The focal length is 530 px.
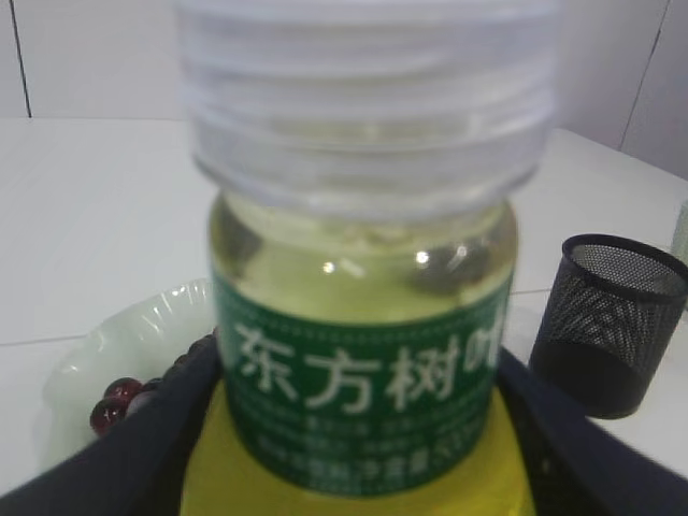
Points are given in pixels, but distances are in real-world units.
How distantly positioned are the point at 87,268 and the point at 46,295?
1.89 inches

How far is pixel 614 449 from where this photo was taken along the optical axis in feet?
0.253

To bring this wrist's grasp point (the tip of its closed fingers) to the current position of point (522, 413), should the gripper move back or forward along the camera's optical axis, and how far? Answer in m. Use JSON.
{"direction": "back", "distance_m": 0.029}

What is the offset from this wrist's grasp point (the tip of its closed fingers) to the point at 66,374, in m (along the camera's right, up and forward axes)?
(-0.156, -0.042, 0.175)

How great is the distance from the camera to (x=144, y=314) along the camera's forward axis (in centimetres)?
33.8

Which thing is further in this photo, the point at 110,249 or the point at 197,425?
the point at 110,249

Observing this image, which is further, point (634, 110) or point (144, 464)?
point (634, 110)

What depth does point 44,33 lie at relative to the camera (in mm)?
793

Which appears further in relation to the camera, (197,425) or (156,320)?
(156,320)

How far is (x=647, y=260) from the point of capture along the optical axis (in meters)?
0.379

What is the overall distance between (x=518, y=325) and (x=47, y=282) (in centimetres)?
40.1

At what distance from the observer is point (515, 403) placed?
0.311ft

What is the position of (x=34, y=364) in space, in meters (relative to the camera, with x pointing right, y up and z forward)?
(-0.208, -0.083, 0.359)

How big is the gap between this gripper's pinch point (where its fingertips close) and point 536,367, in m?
0.309

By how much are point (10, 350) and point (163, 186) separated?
0.320 metres

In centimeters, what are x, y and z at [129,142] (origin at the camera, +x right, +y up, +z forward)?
(-31.9, 14.6, 78.9)

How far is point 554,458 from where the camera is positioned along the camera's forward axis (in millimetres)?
79

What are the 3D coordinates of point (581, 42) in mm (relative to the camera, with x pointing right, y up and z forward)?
(474, 397, 1069)

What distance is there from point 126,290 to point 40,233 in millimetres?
143

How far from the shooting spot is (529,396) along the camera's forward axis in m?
0.093

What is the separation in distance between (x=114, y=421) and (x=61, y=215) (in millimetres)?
391

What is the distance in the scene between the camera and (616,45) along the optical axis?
43.37 inches

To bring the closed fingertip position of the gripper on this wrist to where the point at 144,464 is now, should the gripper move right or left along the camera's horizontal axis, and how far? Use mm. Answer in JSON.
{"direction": "left", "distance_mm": 29}

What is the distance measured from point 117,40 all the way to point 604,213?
75.6 cm

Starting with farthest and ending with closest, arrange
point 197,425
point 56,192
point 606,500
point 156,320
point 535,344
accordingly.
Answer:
point 56,192 → point 535,344 → point 156,320 → point 197,425 → point 606,500

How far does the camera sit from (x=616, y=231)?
2.174ft

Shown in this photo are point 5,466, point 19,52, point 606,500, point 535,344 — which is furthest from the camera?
point 19,52
